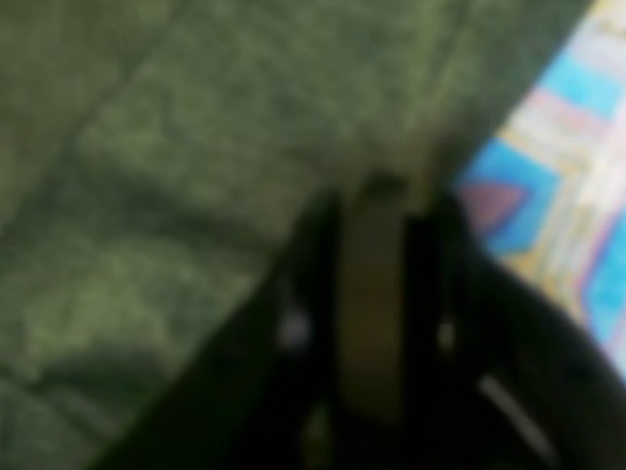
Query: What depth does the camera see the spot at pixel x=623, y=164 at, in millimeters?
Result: Around 110mm.
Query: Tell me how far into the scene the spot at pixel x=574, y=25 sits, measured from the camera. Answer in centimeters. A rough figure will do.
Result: The spot at pixel x=574, y=25 sits about 11cm away.
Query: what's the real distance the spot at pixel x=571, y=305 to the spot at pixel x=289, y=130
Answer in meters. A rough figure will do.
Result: Estimated: 0.05m.
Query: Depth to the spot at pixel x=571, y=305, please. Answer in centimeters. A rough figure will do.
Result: Close to 11cm.
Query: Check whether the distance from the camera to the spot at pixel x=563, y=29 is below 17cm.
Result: yes
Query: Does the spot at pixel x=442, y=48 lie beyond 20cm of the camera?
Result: no
